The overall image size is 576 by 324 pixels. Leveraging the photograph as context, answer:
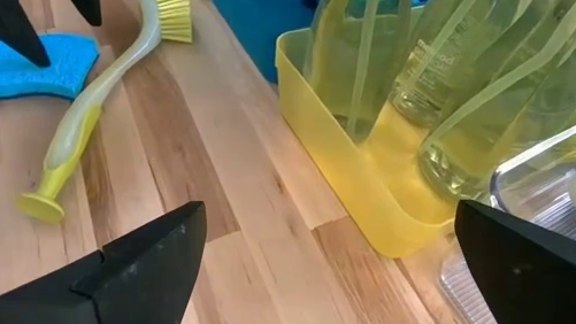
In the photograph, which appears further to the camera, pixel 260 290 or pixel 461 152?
pixel 461 152

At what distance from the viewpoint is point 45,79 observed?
0.30 metres

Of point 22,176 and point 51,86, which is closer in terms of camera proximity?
point 22,176

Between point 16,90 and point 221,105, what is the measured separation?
6.33 inches

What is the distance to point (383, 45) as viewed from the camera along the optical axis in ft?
0.85

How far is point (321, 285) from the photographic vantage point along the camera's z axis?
243mm

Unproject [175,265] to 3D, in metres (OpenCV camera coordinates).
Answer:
(-0.026, 0.024, 0.087)

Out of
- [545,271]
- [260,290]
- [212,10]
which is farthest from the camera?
[212,10]

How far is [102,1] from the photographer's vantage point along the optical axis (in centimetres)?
40.0

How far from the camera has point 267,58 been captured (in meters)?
0.33

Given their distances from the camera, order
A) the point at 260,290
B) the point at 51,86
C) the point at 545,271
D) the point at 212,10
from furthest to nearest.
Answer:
the point at 212,10 → the point at 51,86 → the point at 260,290 → the point at 545,271

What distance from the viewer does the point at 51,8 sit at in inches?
15.09

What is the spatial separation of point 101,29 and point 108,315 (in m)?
0.38

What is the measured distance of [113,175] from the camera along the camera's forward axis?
0.905ft

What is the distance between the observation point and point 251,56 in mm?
367

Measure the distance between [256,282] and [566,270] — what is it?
195 millimetres

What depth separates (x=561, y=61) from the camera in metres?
0.20

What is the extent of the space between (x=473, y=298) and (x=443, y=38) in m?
0.19

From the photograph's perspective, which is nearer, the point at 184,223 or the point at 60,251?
the point at 184,223

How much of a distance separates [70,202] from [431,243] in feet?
0.84

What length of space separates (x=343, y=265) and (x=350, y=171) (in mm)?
64

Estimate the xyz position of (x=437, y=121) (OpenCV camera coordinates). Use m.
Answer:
(0.120, -0.033, 0.294)

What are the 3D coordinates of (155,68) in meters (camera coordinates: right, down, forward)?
(-0.123, -0.088, 0.348)
